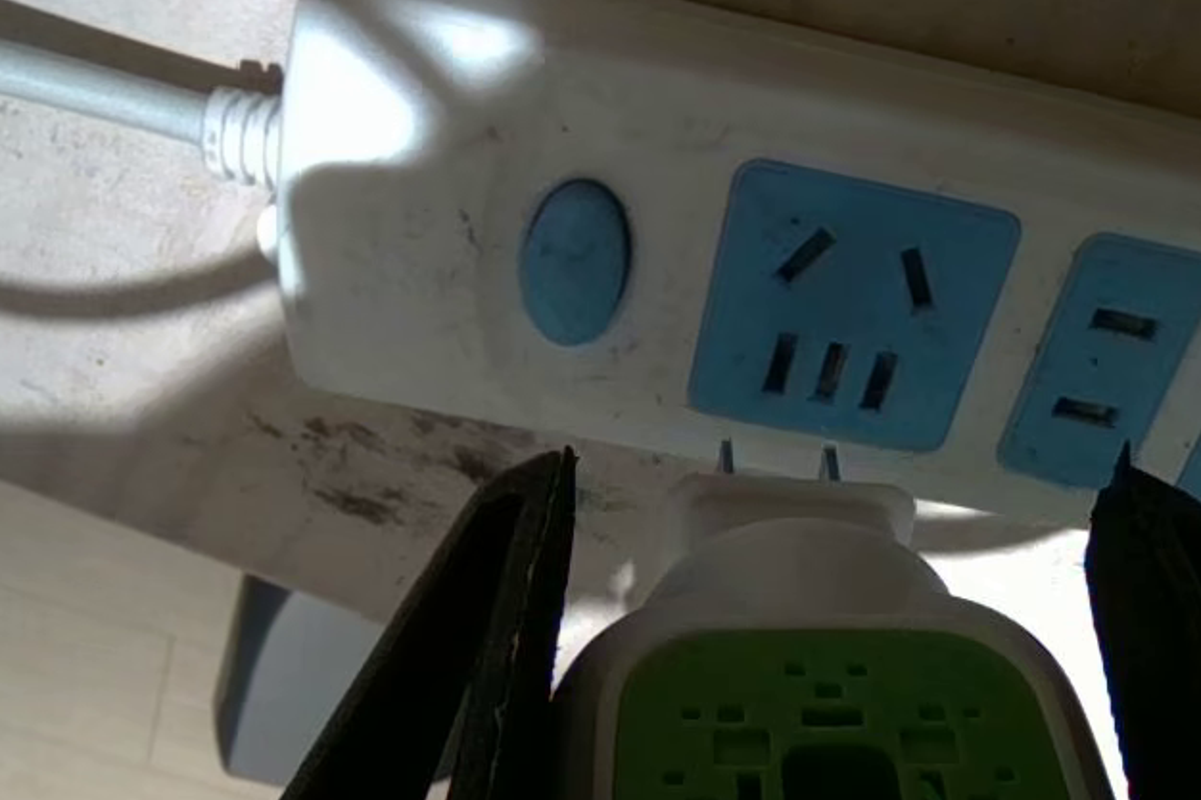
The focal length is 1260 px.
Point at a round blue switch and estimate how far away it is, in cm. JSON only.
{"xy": [570, 267], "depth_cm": 15.2}
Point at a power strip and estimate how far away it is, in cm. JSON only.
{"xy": [674, 223], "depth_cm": 14.9}
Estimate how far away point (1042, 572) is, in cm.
21.2
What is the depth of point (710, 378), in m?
0.161
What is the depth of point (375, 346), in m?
0.160
